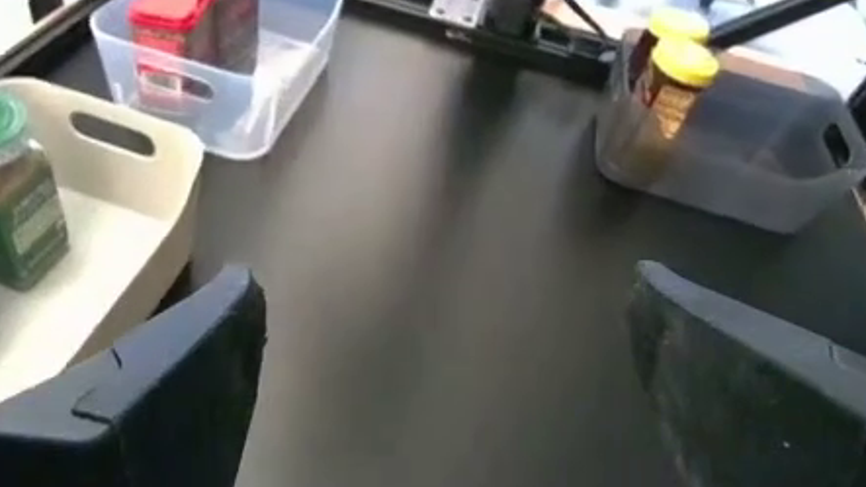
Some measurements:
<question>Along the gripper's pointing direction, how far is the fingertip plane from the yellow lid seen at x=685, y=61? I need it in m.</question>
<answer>0.391 metres</answer>
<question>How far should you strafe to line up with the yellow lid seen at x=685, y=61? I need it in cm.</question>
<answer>21.8 centimetres to the right</answer>
